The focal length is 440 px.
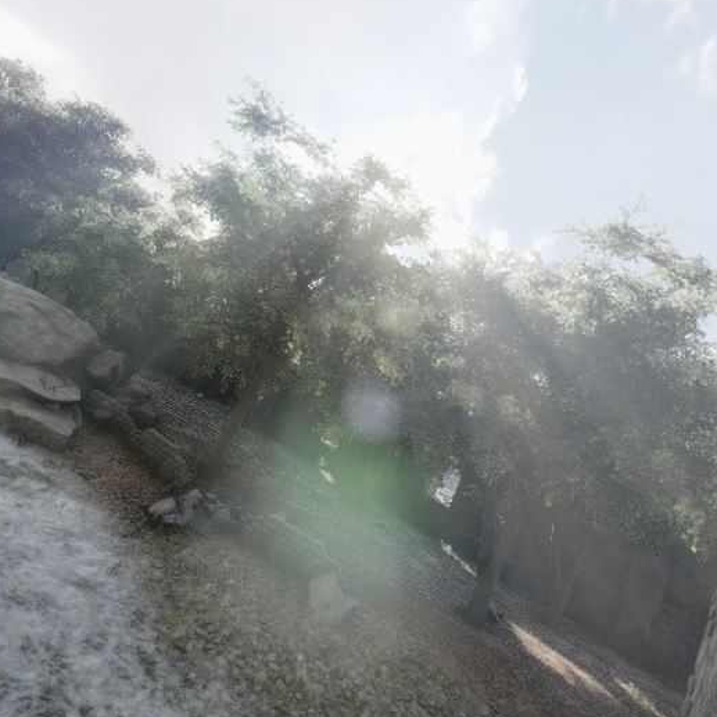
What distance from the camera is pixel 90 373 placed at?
58.5ft

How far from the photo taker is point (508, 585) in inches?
804

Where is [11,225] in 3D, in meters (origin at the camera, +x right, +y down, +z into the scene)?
(-19.12, -7.37, 25.87)

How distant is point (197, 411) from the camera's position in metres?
25.2

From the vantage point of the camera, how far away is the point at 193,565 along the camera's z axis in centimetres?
1072

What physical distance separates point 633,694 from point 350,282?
15536mm

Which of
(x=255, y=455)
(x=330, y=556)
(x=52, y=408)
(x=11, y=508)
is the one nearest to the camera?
(x=11, y=508)

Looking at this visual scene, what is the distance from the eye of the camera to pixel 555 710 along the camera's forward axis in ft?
33.3

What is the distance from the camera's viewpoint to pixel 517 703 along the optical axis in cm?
993

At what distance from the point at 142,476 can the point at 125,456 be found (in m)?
1.26

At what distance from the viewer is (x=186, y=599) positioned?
31.4ft

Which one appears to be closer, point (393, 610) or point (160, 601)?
point (160, 601)

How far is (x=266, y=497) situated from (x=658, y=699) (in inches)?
591

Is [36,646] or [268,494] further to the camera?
[268,494]

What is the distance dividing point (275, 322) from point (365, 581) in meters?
8.02

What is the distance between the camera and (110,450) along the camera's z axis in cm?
1468

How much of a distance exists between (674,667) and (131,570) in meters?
22.2

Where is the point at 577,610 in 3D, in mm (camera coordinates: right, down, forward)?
(10423, 11973, 20436)

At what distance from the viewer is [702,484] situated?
29.9 ft

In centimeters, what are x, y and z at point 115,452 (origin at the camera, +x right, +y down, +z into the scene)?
(-766, 301, 1464)

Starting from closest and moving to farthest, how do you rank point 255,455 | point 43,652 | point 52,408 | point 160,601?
point 43,652
point 160,601
point 52,408
point 255,455

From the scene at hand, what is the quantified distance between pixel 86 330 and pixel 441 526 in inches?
773
